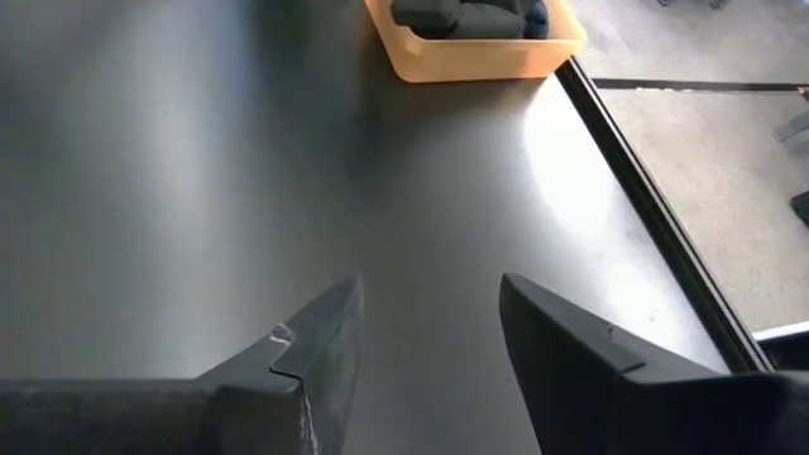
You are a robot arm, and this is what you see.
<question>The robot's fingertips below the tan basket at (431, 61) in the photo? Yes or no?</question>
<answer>yes</answer>
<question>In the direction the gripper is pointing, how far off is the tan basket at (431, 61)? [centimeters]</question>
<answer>39.5</answer>
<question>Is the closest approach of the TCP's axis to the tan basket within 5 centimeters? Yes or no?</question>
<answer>no</answer>
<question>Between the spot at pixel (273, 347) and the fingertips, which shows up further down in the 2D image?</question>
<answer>the spot at pixel (273, 347)</answer>
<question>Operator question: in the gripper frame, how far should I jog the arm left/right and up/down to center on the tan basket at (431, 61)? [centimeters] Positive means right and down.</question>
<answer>(2.1, -6.4)</answer>
